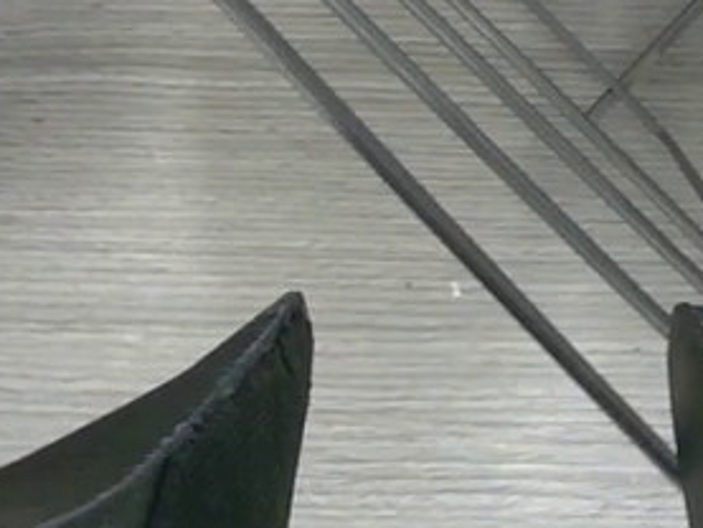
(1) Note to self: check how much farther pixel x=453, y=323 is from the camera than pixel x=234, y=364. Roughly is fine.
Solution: 13 cm
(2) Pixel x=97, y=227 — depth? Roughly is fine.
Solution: 26 cm
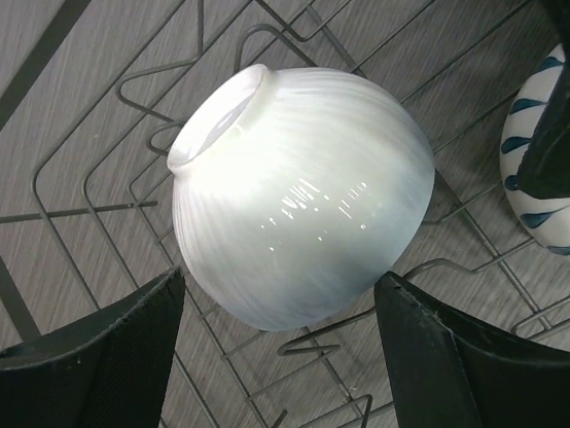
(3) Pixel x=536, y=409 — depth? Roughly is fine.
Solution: 6 cm
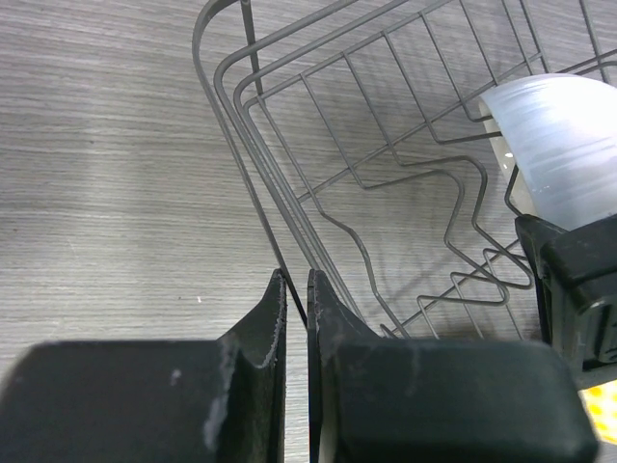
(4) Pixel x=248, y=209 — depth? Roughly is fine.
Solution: 24 cm
